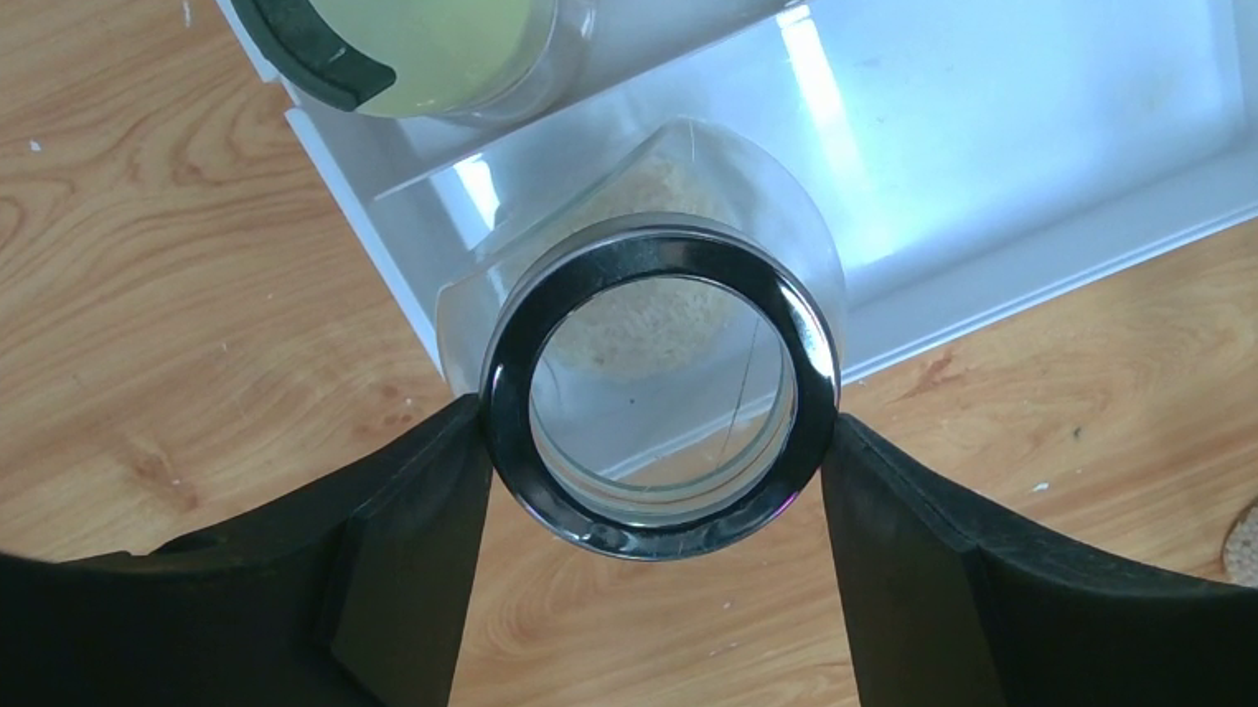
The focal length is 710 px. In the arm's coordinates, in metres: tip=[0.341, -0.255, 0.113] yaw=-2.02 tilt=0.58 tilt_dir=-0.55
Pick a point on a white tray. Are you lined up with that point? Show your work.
White tray: pixel (1042, 98)
Where the gripper would land: (657, 417)
Gap right in the image ≈ 0.127 m
Gap up in the image ≈ 0.068 m
Image right, in the arm's axes = (cos(yaw), sin(yaw)) = (cos(-2.02), sin(-2.02)) = (-0.434, -0.901)
Image up, in the arm's axes = (-sin(yaw), cos(yaw)) = (0.901, -0.434)
Move = gap right × image right + gap up × image up = 0.127 × (-0.434, -0.901) + 0.068 × (0.901, -0.434) = (0.006, -0.144) m
New position = tip + move = (0.341, -0.255) + (0.006, -0.144) = (0.347, -0.399) m
Length of the move = √(0.006² + (-0.144)²) = 0.144 m
Lined up (within 0.02 m)? 0.144 ≥ 0.02, so no
